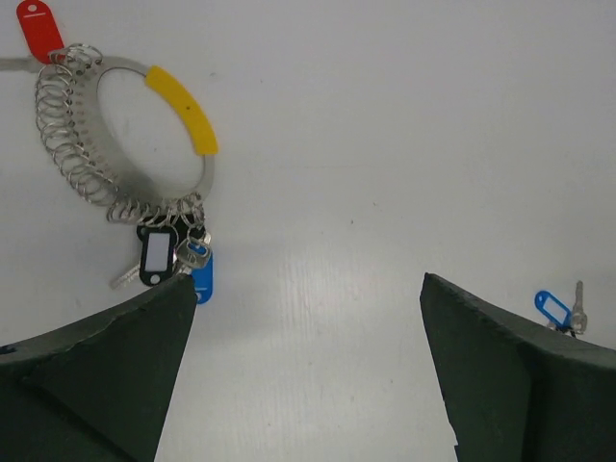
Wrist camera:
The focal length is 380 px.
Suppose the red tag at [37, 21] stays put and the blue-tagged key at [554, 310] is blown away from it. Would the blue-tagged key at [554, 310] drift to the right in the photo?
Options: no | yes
yes
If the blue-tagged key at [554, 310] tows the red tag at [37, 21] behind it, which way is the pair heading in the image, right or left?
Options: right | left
right
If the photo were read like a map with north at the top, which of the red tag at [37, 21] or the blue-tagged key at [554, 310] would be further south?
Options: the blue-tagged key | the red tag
the blue-tagged key
